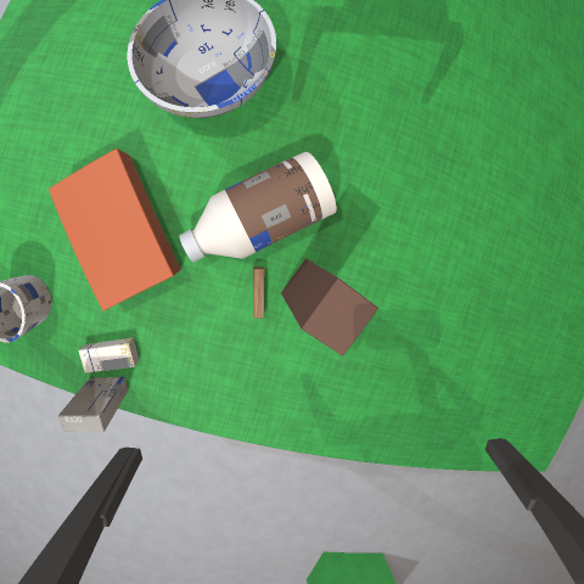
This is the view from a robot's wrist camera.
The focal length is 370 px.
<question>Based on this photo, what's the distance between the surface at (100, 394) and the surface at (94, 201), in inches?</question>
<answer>7.8</answer>
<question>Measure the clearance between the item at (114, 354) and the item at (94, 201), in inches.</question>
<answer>1.7</answer>
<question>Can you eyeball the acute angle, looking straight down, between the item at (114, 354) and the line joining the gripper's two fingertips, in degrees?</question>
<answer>8</answer>
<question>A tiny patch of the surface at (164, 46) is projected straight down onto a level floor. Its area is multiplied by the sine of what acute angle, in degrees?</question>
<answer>37</answer>
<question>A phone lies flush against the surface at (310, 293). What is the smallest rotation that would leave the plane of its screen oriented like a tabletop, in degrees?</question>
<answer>90</answer>
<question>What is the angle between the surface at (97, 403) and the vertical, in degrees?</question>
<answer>0</answer>
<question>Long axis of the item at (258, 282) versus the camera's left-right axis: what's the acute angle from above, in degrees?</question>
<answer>89</answer>
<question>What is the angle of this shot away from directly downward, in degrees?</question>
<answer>14</answer>
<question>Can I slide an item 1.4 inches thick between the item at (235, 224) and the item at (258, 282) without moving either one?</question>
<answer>Nope.</answer>
